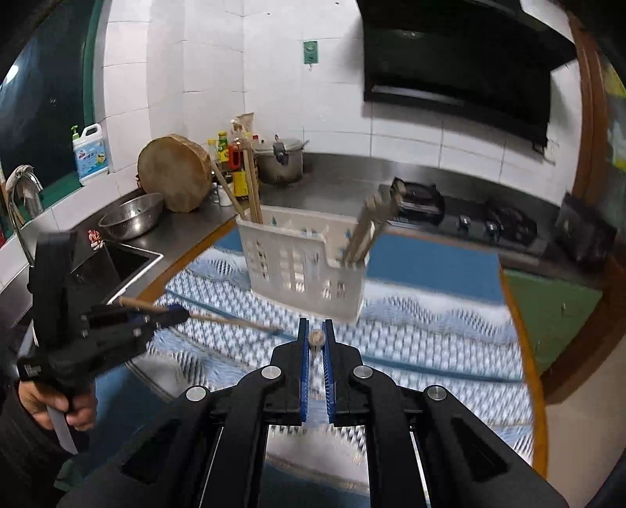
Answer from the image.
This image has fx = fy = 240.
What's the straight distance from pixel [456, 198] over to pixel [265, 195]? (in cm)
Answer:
About 84.1 cm
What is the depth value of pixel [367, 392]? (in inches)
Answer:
About 2.7 in
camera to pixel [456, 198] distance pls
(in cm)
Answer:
About 93.2 cm
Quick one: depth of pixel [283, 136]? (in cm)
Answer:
About 108.8 cm
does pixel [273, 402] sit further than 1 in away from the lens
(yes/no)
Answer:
Yes
